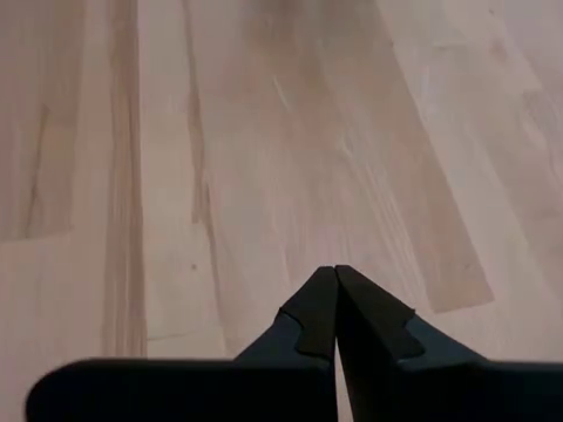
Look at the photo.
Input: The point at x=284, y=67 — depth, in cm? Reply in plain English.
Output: Along the camera's viewing axis, the point at x=284, y=67 is 33.8 centimeters out.
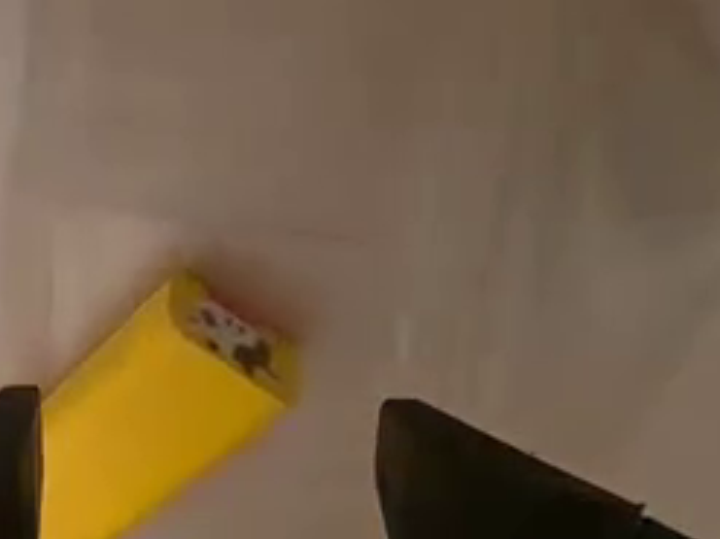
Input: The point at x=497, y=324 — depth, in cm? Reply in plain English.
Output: Along the camera's viewing axis, the point at x=497, y=324 is 15.1 centimeters out.
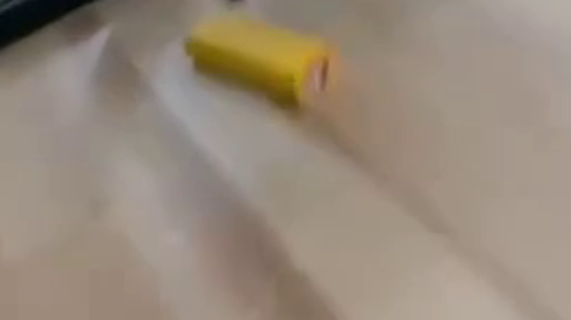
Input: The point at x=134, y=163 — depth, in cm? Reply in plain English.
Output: Along the camera's viewing axis, the point at x=134, y=163 is 30.3 centimeters out.
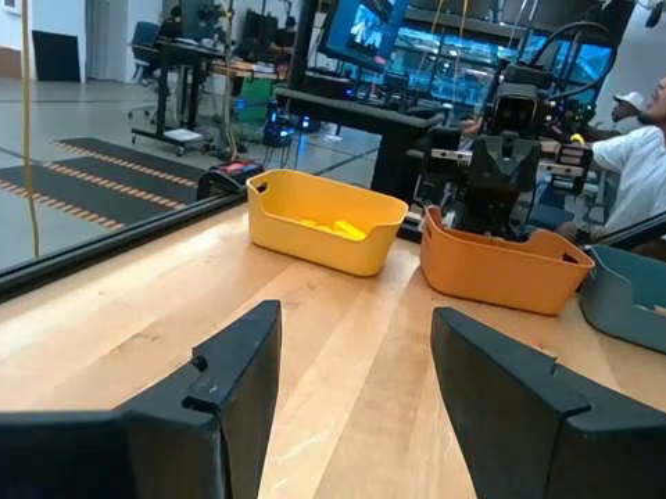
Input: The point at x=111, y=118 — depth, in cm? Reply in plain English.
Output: Along the camera's viewing axis, the point at x=111, y=118 is 487.8 centimeters out.
